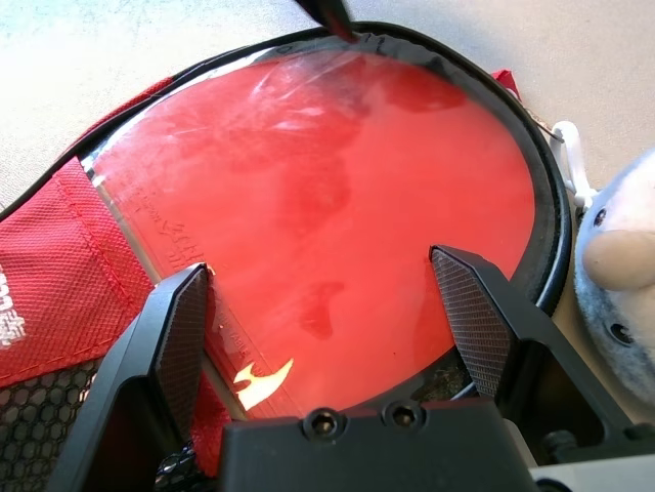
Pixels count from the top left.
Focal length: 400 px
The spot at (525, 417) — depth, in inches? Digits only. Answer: 3.5
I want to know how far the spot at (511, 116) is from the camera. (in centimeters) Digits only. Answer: 16.4
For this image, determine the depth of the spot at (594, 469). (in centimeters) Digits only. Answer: 5.7
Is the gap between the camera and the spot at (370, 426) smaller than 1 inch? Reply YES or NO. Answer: NO
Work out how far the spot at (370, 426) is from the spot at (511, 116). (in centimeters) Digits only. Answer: 14.8
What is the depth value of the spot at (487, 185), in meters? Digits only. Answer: 0.150
